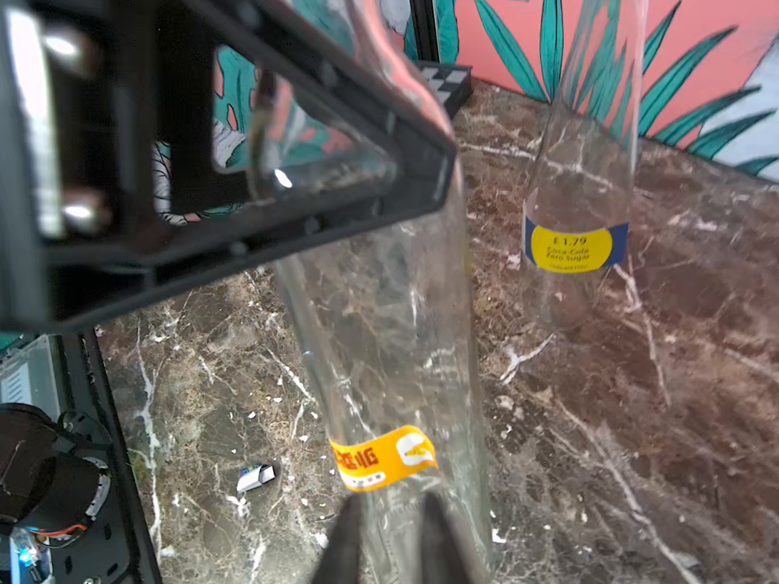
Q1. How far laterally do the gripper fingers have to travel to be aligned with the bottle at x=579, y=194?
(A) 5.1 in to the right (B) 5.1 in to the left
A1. (A)

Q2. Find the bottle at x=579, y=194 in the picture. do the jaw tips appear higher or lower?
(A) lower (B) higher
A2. (A)

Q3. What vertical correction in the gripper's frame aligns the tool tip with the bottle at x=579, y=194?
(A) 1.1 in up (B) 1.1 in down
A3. (A)

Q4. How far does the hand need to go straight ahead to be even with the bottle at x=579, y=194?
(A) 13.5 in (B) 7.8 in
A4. (B)

